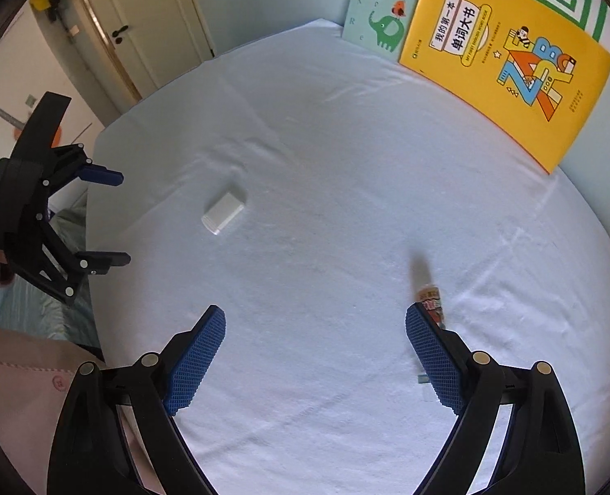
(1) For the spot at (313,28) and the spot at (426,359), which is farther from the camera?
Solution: The spot at (313,28)
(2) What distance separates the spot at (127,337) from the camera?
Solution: 0.225 metres
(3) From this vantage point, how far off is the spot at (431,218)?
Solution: 0.229 metres
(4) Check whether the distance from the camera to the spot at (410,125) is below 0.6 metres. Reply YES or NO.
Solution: YES
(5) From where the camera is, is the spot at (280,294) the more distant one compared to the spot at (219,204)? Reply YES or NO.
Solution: NO
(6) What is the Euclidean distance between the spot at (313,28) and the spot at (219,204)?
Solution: 0.552 metres
